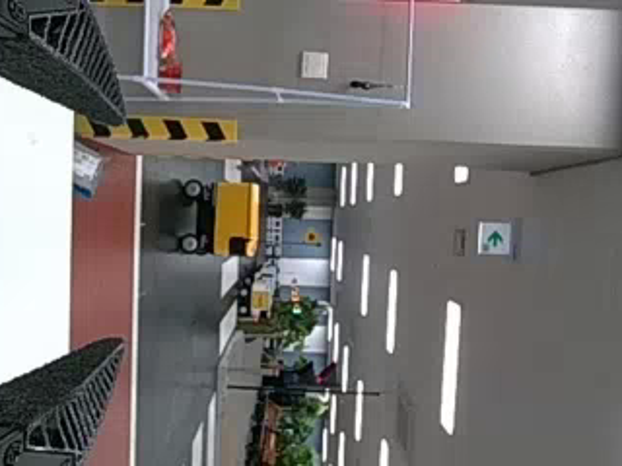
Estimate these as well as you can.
Operator: Which is nearest the camera out of the point at x=570, y=270 and the point at x=403, y=389?
Robot: point at x=570, y=270
Operator: Tell me the distance from the camera to the point at x=208, y=402. (Unit: centimetres) Just the number.
Robot: 575
Operator: Checking: how far is the point at x=32, y=171 from my camera right now (centimetres)? Just the number.
Robot: 45
